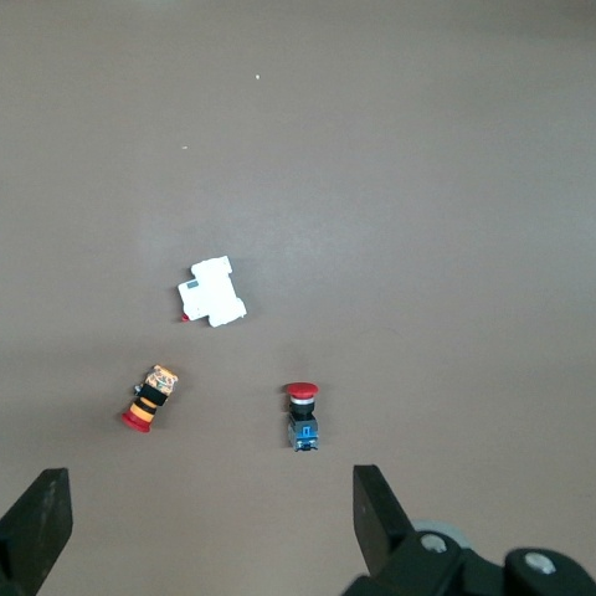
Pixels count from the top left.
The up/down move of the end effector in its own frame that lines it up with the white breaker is 0.9 in up.
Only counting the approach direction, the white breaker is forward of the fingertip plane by 16.0 in.
